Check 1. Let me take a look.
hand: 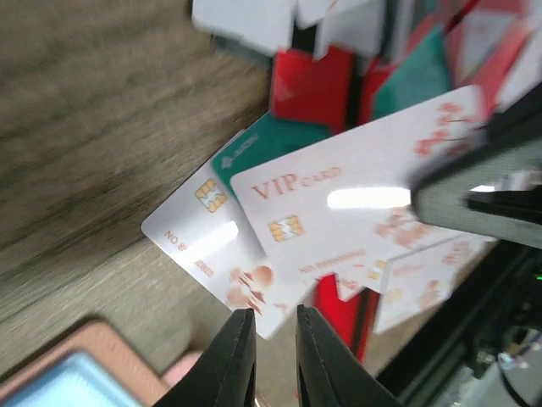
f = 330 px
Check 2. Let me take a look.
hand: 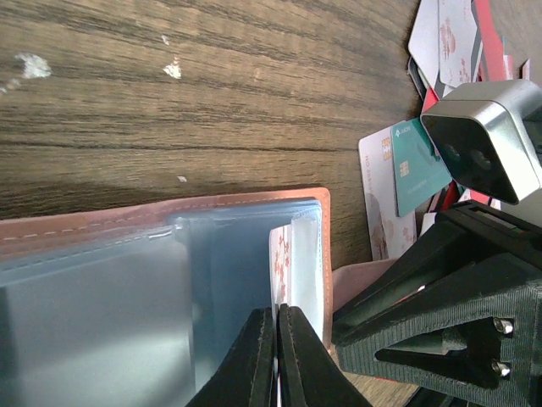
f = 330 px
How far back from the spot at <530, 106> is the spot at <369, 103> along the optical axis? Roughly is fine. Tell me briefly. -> Looks like 57 millimeters.
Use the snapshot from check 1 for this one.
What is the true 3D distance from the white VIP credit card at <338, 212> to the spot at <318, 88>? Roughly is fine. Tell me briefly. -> Somewhere around 53 millimeters.
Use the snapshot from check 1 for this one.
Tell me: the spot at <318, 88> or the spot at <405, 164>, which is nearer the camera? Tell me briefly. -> The spot at <405, 164> is nearer.
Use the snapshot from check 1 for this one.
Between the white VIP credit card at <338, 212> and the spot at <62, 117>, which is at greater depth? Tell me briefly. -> I'd go with the white VIP credit card at <338, 212>.
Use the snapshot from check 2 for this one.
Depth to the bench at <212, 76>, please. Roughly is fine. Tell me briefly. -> Close to 102 millimeters.
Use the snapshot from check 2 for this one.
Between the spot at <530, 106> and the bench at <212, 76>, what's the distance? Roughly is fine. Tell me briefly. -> My estimate is 104 millimeters.
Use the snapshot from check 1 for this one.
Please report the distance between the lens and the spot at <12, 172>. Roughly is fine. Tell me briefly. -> The depth is 93 millimeters.
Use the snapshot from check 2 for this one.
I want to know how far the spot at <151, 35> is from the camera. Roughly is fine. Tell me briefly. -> Depth: 88 millimeters.
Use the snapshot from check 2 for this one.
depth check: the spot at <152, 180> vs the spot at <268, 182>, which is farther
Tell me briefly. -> The spot at <268, 182>, it's more distant.
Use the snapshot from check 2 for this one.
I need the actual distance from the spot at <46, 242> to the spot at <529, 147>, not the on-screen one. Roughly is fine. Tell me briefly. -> roughly 147 millimeters
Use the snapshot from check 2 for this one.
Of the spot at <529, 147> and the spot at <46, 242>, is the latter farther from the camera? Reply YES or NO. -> NO
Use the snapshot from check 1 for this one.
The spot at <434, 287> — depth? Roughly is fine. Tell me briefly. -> I'd say 239 millimeters.
